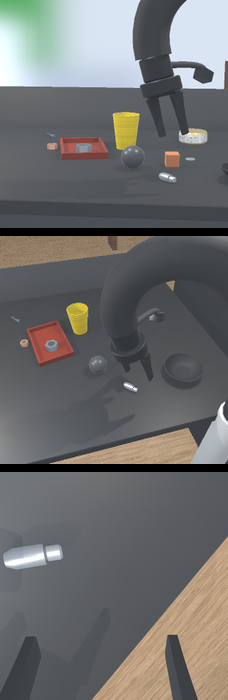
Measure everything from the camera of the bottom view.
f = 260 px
**If I'm looking through this camera, how far away is the plug at <32, 556>? Measure in centimeters. Leave out the unit.**
20.2

**what is distance of the spot at <206, 639> to the camera
Measure in centimeters. Leave out the unit.**
138.5

**Would you say the spot at <107, 535> lies more than 47 cm from where the camera is? Return a boolean.**
false

**Compute the depth of the spot at <226, 616> in camera coordinates. Measure in centimeters. Leave out the unit.**
134.2

**Guess how far the spot at <200, 550> is from the lens. Measure in centimeters. Leave out the unit.**
25.3

**I'm trying to tell which is farther from the camera, the spot at <38, 544> or the spot at <146, 568>.**
spot at <146, 568>

